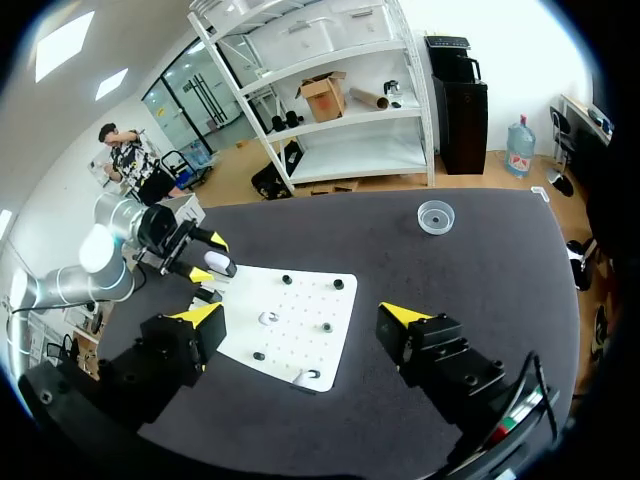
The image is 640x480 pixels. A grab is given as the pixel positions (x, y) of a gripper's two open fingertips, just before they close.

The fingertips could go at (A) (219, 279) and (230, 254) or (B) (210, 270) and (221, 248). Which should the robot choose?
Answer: A

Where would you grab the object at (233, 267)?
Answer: [[218, 278], [228, 254]]

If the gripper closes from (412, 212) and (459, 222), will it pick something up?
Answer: Yes

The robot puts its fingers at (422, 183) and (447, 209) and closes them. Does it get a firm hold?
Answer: No

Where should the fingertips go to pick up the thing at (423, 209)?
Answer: [[411, 214], [459, 221]]

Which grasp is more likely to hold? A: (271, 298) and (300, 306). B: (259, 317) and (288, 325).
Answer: B

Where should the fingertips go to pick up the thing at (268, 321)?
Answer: [[261, 325], [283, 322]]

